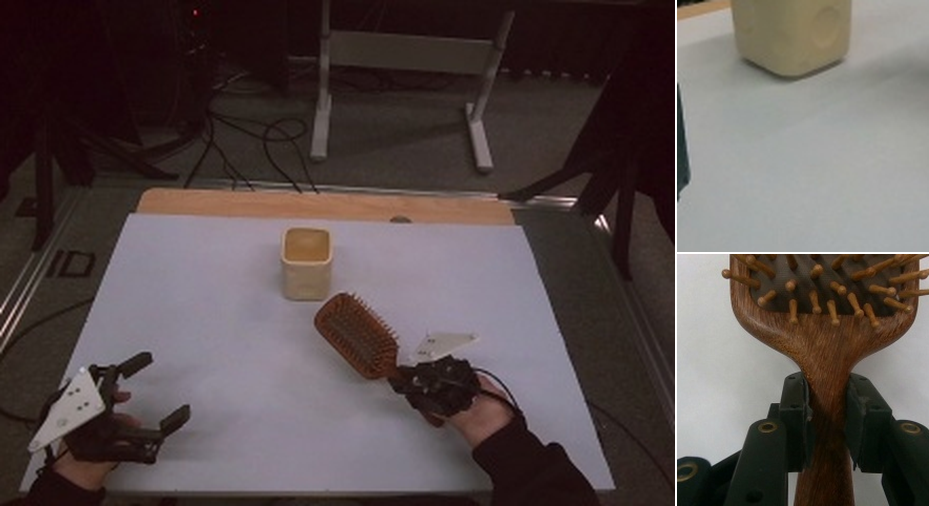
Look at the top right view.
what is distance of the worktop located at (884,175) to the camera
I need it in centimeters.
25.6 centimeters
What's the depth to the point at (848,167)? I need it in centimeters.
26.3 centimeters
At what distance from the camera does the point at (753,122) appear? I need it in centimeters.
30.9 centimeters
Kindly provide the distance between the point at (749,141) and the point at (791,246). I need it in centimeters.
9.2 centimeters
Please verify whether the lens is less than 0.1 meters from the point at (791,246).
No
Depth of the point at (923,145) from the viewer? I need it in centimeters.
27.9 centimeters
